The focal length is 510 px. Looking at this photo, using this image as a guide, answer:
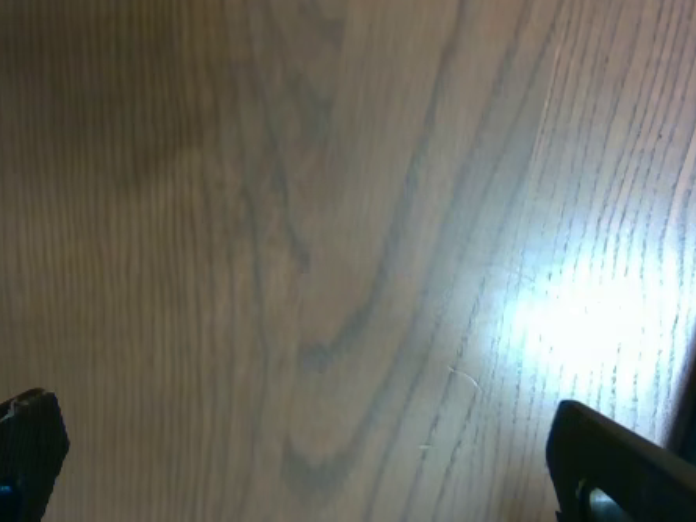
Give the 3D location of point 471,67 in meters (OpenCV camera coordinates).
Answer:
(0.056, -0.088, 0.236)

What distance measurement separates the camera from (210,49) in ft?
0.751

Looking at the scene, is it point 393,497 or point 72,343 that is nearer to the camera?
point 72,343

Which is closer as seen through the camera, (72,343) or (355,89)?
(355,89)

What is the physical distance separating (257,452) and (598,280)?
7.80 inches

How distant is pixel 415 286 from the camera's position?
25.9 cm

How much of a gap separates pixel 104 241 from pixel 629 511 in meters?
0.241

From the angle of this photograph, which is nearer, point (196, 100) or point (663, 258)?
point (196, 100)

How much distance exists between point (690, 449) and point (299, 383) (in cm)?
20.6

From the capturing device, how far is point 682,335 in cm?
27.1

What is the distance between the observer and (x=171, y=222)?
246mm

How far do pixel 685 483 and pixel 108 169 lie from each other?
245 mm

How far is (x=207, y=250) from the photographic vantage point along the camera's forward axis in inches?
9.85

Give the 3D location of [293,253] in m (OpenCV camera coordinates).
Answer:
(-0.028, -0.004, 0.253)

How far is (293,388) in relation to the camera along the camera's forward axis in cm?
26.9

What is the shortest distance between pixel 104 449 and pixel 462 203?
0.769ft

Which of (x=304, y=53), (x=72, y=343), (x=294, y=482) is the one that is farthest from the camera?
(x=294, y=482)

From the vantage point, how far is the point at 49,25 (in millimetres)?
223

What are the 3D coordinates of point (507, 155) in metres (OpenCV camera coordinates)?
(0.074, -0.050, 0.246)

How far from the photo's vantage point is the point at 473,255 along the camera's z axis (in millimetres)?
257

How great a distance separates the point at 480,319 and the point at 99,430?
0.215 m

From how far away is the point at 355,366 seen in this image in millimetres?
268

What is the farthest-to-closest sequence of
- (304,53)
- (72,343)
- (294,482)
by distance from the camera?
(294,482), (72,343), (304,53)
